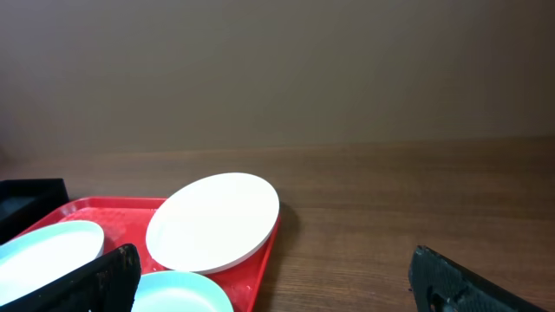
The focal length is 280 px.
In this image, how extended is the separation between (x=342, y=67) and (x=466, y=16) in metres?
0.219

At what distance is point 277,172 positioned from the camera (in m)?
0.542

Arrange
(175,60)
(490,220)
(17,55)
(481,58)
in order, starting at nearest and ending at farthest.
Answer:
(490,220), (481,58), (175,60), (17,55)

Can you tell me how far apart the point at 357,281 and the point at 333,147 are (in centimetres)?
34.8

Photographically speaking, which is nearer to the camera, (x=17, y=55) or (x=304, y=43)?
(x=304, y=43)

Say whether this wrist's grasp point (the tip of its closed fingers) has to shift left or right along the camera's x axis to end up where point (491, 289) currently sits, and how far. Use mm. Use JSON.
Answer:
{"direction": "right", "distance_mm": 50}

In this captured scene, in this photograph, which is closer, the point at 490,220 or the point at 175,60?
the point at 490,220

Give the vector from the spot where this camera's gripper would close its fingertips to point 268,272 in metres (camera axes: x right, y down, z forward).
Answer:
(-0.007, 0.100, 0.226)

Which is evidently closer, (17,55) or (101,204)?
(101,204)

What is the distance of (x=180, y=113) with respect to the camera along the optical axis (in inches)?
26.19

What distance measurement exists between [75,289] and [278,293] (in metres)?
0.260

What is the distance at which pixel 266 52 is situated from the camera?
56.7 centimetres

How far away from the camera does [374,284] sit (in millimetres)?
289

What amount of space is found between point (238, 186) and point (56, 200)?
0.352 meters

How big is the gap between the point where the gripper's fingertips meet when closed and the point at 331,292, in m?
0.227

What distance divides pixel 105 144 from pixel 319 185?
1.980 feet

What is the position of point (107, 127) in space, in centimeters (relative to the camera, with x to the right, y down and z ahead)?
(-43.6, -7.0, 72.6)

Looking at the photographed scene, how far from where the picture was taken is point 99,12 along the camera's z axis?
596 mm

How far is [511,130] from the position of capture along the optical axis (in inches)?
21.32

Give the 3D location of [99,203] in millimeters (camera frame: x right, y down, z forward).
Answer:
(-316, 87, 502)

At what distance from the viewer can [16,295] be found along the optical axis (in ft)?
1.114

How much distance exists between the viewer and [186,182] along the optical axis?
21.69 inches

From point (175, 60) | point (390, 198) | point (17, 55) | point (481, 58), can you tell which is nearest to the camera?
point (390, 198)

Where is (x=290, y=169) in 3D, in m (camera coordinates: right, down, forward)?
(0.029, 0.028, 0.542)

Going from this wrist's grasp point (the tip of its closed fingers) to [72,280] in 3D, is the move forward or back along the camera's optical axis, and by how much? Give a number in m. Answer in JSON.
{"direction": "back", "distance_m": 0.028}

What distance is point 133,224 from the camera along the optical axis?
440 millimetres

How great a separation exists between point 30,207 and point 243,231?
37.7cm
